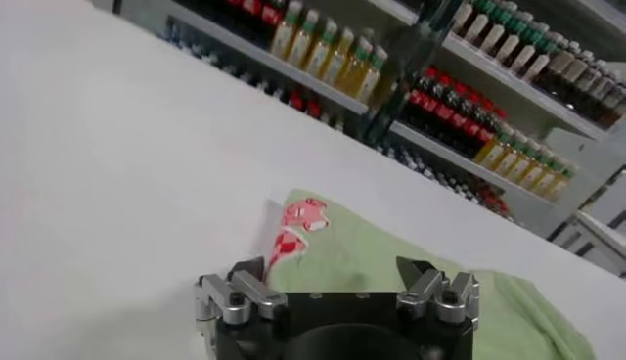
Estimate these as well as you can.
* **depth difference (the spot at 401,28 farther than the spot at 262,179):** 0.96m.
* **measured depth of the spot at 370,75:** 1.23m.
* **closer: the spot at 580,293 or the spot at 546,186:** The spot at 580,293.
